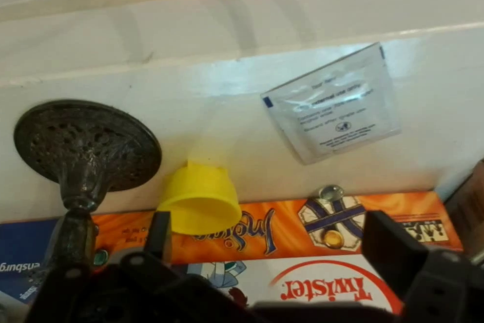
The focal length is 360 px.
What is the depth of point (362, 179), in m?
0.269
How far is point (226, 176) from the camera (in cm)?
24.6
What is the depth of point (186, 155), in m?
0.240
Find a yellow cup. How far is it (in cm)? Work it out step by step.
Pixel: (213, 214)
Opposite edges: (163, 193), (239, 208)
Span in pixels = sqrt((239 - 163)^2 + (208 - 193)^2) = 77 px
Actual span ≈ 5.0 cm
Distance = focal length * actual span / span in pixels = 360 * 5.0 / 77 = 23.4 cm
